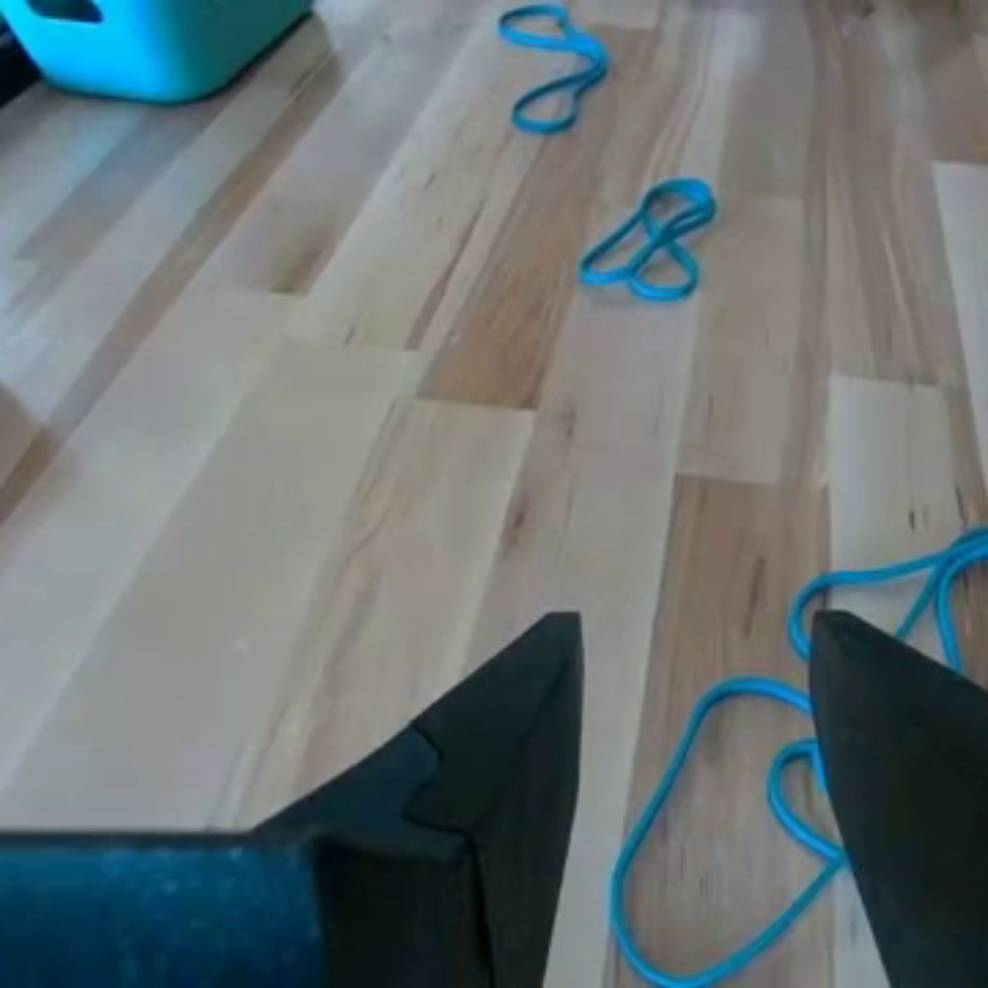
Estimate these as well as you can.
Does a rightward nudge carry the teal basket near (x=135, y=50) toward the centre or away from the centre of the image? toward the centre
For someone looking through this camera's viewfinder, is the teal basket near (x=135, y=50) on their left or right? left
